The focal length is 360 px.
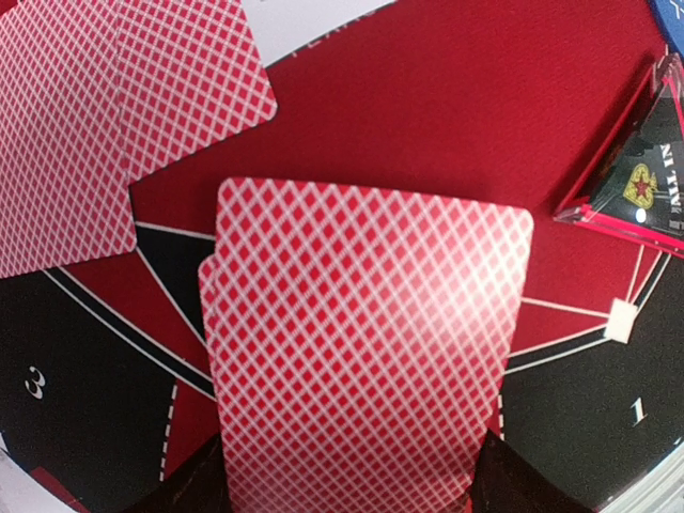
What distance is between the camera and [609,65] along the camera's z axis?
7.2cm

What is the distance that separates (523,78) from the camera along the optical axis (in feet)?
0.242

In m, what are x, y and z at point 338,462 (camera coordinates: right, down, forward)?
(-0.002, 0.047, 0.077)

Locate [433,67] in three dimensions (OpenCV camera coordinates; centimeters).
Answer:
(1.9, -4.5, 7.3)

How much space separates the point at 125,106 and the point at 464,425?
0.371ft

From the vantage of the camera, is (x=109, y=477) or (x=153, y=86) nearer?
(x=153, y=86)

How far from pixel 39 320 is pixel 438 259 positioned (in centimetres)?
11.6

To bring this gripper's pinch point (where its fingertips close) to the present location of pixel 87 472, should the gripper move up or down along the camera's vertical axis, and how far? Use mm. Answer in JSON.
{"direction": "down", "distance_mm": 26}

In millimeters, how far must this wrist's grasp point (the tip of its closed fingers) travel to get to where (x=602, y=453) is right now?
97

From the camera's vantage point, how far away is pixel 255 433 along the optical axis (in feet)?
0.247

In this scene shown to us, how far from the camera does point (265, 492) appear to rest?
79 mm

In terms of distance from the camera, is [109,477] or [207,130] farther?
[109,477]

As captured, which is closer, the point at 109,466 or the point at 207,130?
the point at 207,130

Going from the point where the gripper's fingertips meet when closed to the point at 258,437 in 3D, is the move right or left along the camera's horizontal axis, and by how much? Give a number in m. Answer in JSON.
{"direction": "left", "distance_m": 0.022}

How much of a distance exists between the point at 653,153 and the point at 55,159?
0.540ft

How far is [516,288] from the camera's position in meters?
0.070

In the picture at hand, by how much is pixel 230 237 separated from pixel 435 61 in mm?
60

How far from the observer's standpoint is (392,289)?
69 millimetres

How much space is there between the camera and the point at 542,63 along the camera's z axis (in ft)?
0.239

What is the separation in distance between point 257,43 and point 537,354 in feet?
0.351

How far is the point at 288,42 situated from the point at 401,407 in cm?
8.6

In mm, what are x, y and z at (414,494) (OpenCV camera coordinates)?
(17, 60, 80)

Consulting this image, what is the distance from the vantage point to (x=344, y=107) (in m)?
0.075

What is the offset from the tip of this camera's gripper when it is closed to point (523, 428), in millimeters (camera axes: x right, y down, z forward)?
(53, -2, 2)

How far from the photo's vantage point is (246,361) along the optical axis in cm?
7.2
